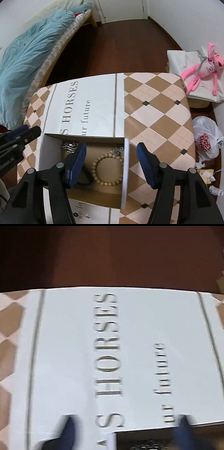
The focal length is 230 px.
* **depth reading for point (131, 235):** 1118 millimeters.
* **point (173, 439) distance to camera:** 215 millimeters.
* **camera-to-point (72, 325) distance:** 283 millimeters.
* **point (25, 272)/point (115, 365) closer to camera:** Point (115, 365).
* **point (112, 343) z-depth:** 272 millimeters.
